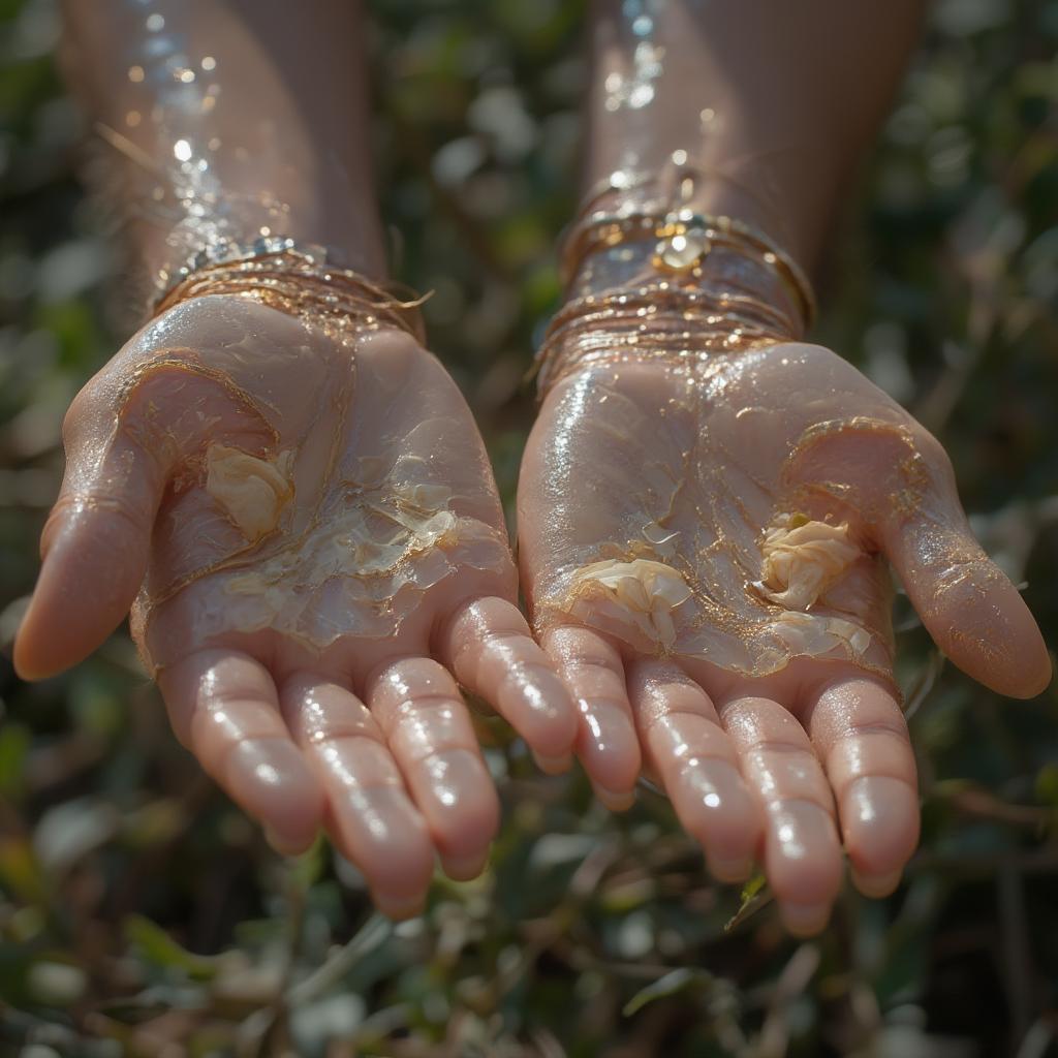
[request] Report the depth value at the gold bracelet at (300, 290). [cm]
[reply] Maybe 53.0 centimeters.
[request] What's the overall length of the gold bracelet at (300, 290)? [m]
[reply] It comes to about 0.063 meters.
